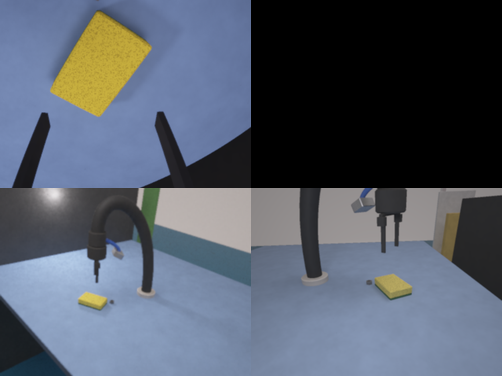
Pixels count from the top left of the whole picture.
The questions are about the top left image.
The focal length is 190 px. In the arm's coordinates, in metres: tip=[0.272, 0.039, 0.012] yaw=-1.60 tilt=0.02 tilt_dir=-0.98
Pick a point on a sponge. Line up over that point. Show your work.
Sponge: at (100, 64)
Spot straight below the gripper: (100, 64)
Error right in the picture ≈ 0.000 m
Error up in the picture ≈ 0.000 m
Picture right, in the arm's axes = (cos(yaw), sin(yaw)) = (cos(-1.60), sin(-1.60)) = (-0.029, -1.000)
Picture up, in the arm's axes = (-sin(yaw), cos(yaw)) = (1.000, -0.029)
Move = error right × picture right + error up × picture up = 0.000 × (-0.029, -1.000) + 0.000 × (1.000, -0.029) = (0.000, 0.000) m
Target = tip + move = (0.272, 0.039) + (0.000, 0.000) = (0.272, 0.039) m
Length of the move = √(0.000² + 0.000²) = 0.000 m
Already lined up (within 0.02 m)? 0.000 < 0.02, so yes
